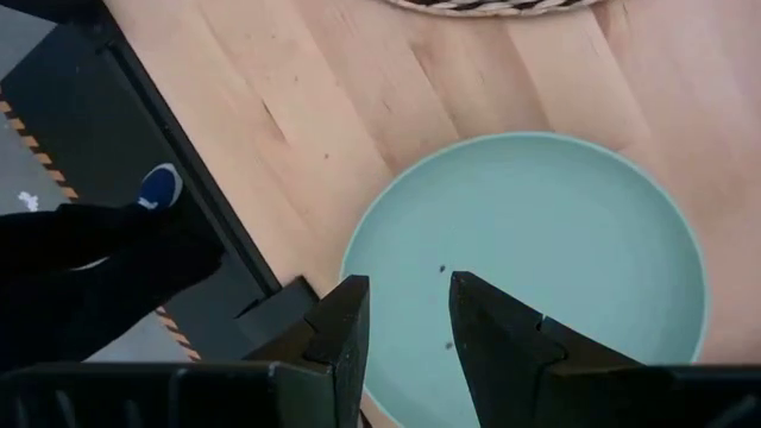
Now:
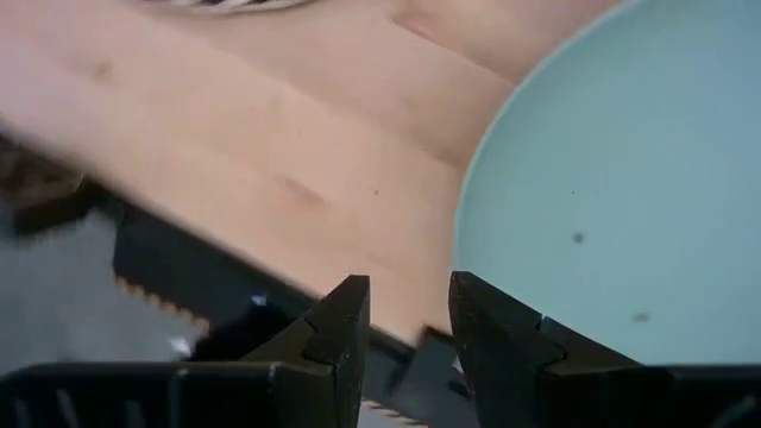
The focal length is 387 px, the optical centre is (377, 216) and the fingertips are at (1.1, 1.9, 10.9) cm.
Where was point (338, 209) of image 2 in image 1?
[291, 152]
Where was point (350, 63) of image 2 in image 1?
[364, 54]
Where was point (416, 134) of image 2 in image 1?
[377, 133]
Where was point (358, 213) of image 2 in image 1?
[305, 164]
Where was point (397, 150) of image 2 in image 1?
[359, 134]
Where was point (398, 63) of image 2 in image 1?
[396, 76]
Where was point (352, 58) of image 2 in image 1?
[367, 51]
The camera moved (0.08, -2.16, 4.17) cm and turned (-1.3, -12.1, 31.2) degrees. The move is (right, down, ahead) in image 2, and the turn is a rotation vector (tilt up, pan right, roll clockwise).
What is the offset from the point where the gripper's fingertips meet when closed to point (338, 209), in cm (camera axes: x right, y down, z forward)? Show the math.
In image 1: (291, 152)
Lens distortion: small
Corrected for the turn = (291, 152) rotated by (1.3, 12.1, -31.2) degrees = (348, 176)
Shift in y = 176 - 209 = -33 px
Pixels from centre = 176 - 216 = -40 px
Depth = (focal length × move down - pixels from centre × move ahead) / shift = (387 × (-2.16) - (-40) × 4.17) / (-33) = (-835.92 - (-166.8)) / (-33) = -669.12 / (-33) = 20.3 cm
Right of the camera = (x - centre x) × depth / focal length = (338 - 377) × 20.3 / 387 = -2.0 cm
Down from the camera = (y - centre y) × depth / focal length = (209 - 216) × 20.3 / 387 = -0.4 cm
Offset = (right, down, depth) - fingertips = (-2.0, -0.4, 20.3) - (1.1, 1.9, 10.9) = (-3.1, -2.3, 9.4) cm
Between the fingers? no
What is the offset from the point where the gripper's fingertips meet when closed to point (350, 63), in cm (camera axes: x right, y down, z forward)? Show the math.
In image 1: (364, 54)
Lens distortion: small
Corrected for the turn = (364, 54) rotated by (1.3, 12.1, -31.2) degrees = (357, 54)
Shift in y = 54 - 63 = -9 px, too small to triangulate
Depth by eye ≈ 17.6 cm
Right of the camera = (x - centre x) × depth / focal length = (350 - 377) × 17.6 / 387 = -1.2 cm
Down from the camera = (y - centre y) × depth / focal length = (63 - 216) × 17.6 / 387 = -7.0 cm
Offset = (right, down, depth) - fingertips = (-1.2, -7.0, 17.6) - (1.1, 1.9, 10.9) = (-2.3, -8.9, 6.7) cm
Between the fingers? no
